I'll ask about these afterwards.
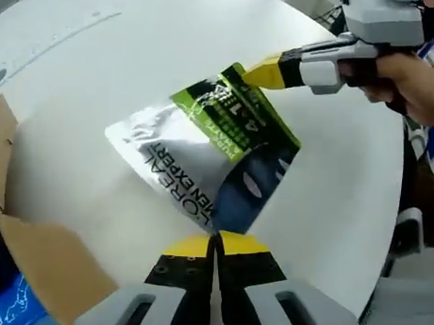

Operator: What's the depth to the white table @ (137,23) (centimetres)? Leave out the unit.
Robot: 24.0
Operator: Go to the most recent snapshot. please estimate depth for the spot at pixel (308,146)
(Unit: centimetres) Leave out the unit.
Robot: 20.8
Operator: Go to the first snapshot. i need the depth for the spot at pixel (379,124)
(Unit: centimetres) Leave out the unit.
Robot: 27.3
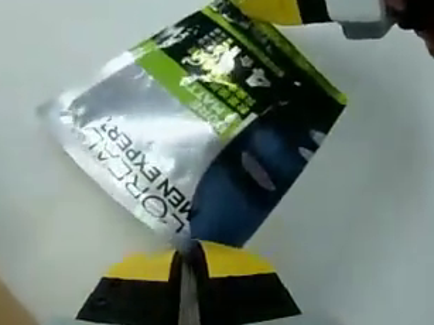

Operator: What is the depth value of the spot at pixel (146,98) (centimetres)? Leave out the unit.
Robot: 15.3
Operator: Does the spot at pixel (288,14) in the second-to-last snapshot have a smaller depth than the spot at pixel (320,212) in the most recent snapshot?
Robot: no
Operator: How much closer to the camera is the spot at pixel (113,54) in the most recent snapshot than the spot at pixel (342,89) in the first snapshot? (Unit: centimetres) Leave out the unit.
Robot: 12.3
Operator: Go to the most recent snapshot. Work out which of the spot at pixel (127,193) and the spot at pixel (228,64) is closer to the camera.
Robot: spot at pixel (127,193)
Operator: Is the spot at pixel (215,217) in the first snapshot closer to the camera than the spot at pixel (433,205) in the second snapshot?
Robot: yes
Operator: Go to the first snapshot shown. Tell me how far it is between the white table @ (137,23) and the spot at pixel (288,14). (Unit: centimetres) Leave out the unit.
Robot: 36.5
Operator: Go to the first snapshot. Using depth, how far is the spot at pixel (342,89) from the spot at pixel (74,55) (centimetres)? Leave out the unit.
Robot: 42.4
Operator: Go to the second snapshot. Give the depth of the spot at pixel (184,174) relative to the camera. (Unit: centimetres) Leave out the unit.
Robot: 14.7
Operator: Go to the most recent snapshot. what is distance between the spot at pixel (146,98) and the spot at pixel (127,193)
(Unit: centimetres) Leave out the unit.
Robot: 5.1
